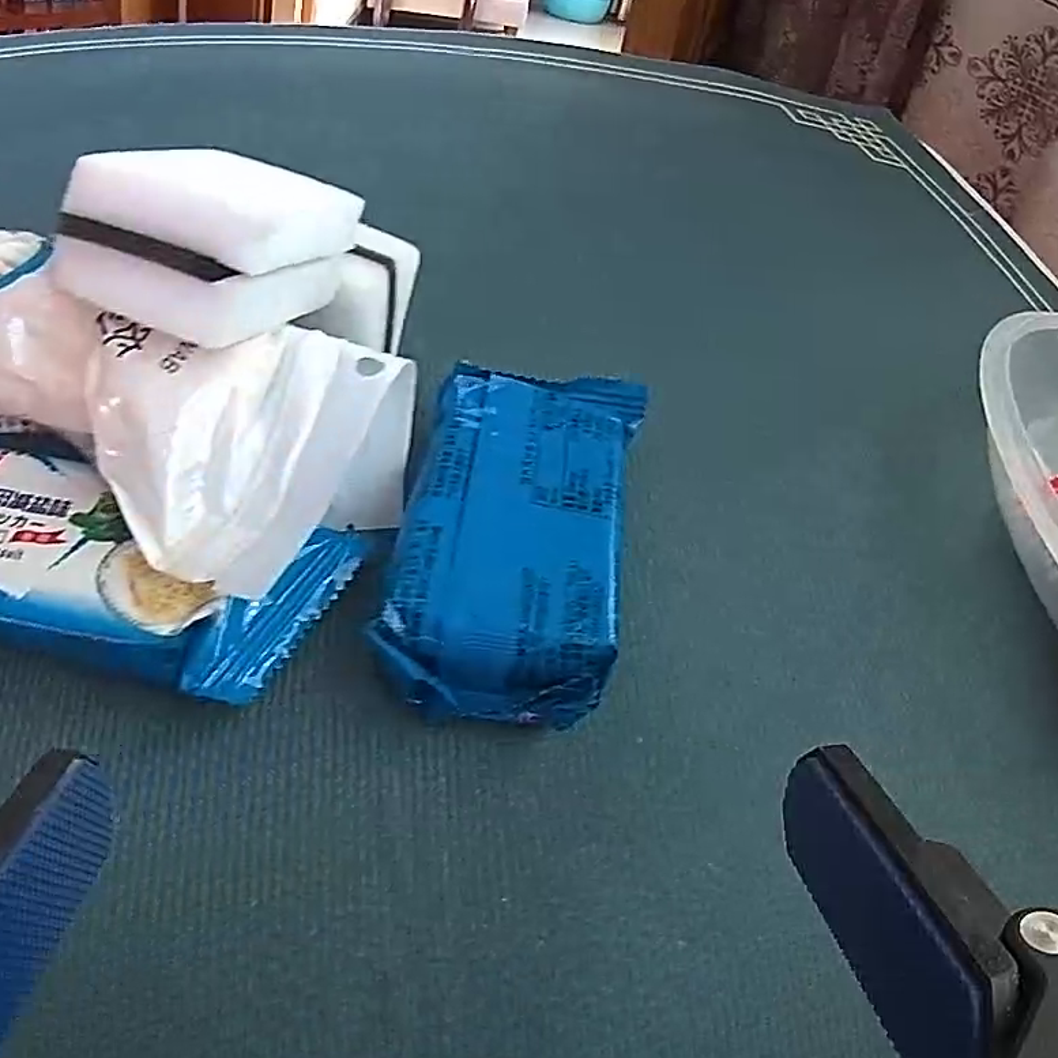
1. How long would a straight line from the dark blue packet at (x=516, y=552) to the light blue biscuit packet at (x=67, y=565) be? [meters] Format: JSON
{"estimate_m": 0.091}
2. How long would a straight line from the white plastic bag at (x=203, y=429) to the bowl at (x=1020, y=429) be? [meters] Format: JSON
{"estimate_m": 0.225}
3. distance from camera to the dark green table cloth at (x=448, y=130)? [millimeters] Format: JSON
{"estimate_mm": 351}
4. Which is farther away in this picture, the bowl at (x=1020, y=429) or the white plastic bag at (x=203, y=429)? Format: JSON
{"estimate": "bowl"}
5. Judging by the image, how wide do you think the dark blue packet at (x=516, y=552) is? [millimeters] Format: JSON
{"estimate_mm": 47}
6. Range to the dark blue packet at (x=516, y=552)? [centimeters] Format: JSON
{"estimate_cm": 17.1}
